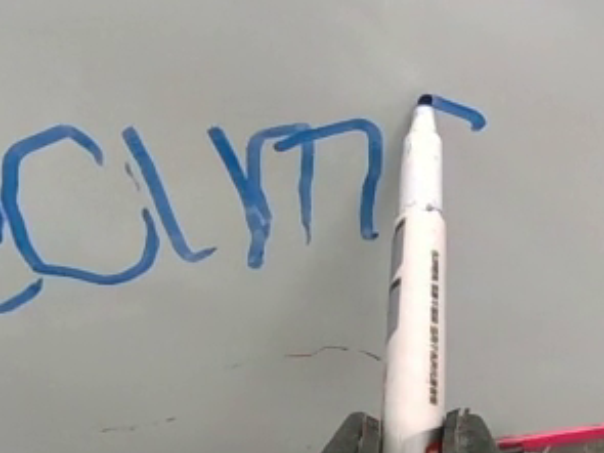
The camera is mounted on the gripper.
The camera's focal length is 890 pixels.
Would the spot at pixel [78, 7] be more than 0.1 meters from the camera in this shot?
yes
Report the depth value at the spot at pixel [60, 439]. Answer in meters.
0.247
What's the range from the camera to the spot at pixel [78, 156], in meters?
0.192
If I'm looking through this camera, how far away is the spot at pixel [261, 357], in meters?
0.232
